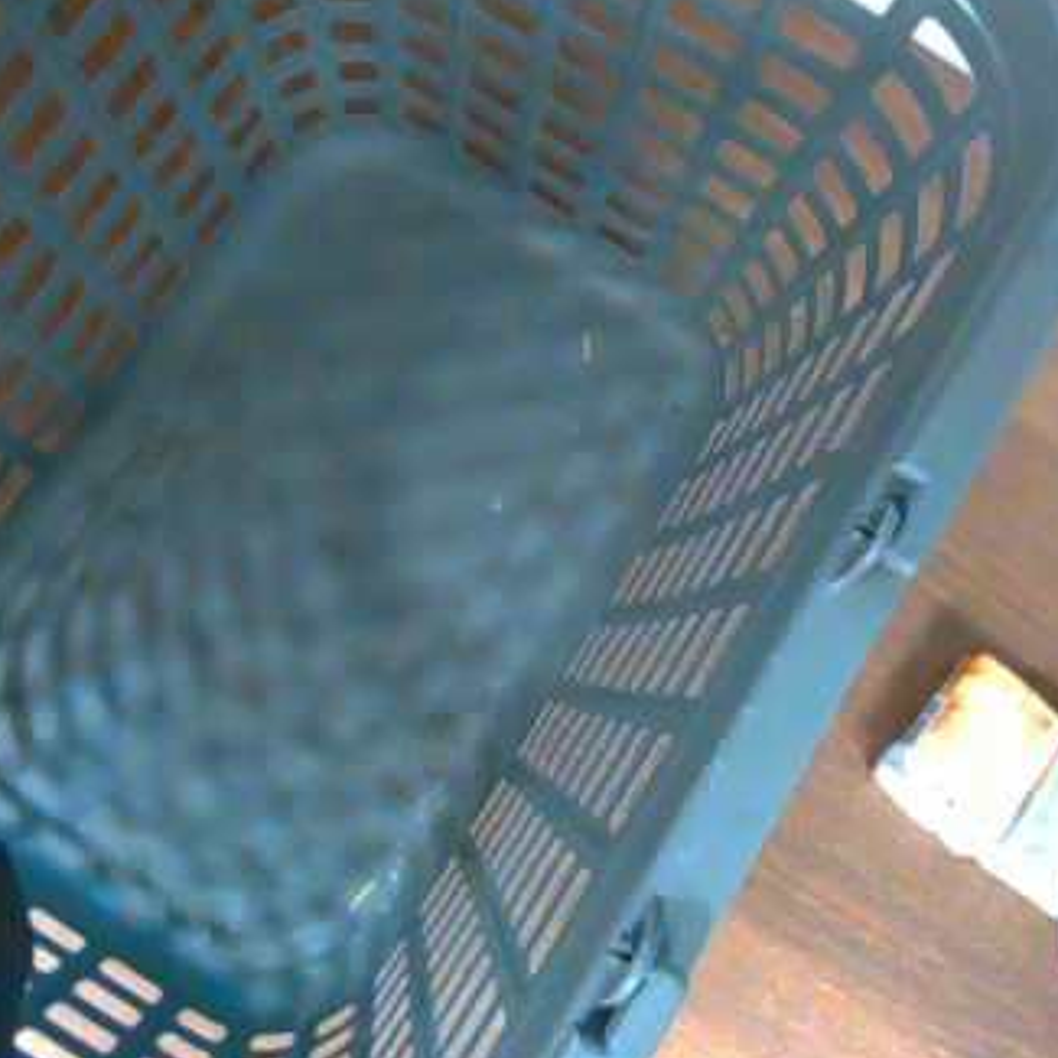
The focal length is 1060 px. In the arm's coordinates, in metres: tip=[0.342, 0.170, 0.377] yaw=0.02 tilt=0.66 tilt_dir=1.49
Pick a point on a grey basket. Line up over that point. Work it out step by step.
Grey basket: at (330, 519)
Spot straight below the gripper: (484, 768)
Offset right in the image ≈ -0.071 m
Offset up in the image ≈ 0.107 m
Image right, in the arm's axes = (cos(yaw), sin(yaw)) = (cos(0.02), sin(0.02)) = (1.000, 0.020)
Image up, in the arm's axes = (-sin(yaw), cos(yaw)) = (-0.020, 1.000)
Move = offset right × image right + offset up × image up = -0.071 × (1.000, 0.020) + 0.107 × (-0.020, 1.000) = (-0.073, 0.106) m
Target = tip + move = (0.342, 0.170) + (-0.073, 0.106) = (0.269, 0.276) m
Distance to move = √((-0.073)² + 0.106²) = 0.129 m
Lined up before moving (within 0.02 m)? 0.129 ≥ 0.02, so no
